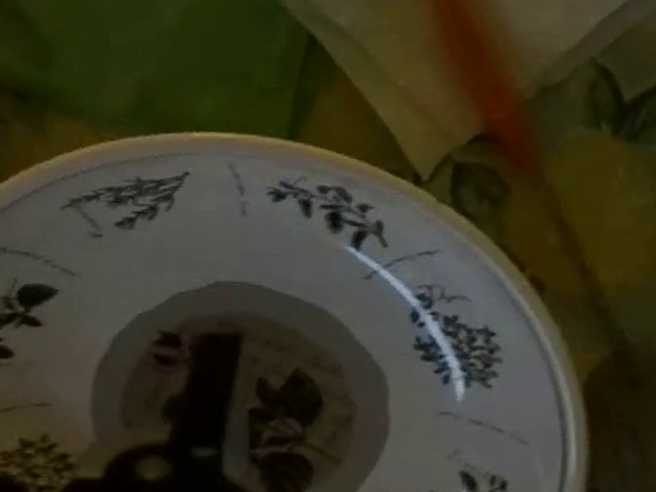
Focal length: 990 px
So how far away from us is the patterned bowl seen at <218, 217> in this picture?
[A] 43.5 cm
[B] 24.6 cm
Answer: A
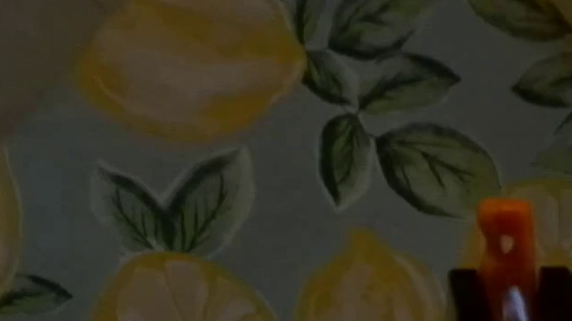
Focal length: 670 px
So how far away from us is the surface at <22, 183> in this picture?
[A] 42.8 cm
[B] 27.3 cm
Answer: B
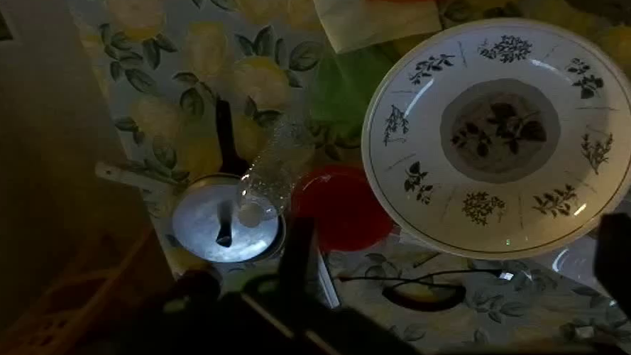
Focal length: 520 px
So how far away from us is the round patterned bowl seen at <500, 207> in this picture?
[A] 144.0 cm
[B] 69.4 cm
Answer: B
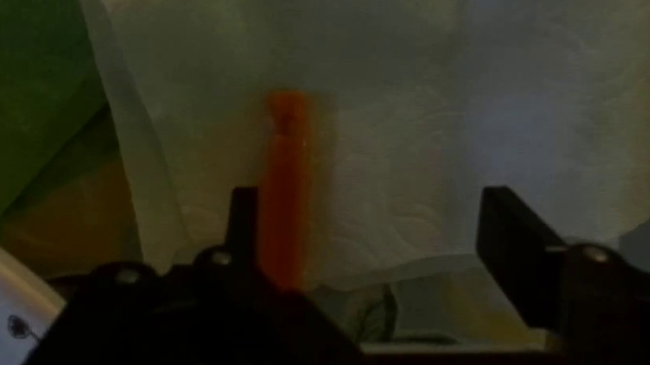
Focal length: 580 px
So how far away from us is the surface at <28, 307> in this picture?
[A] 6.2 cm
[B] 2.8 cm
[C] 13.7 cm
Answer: C
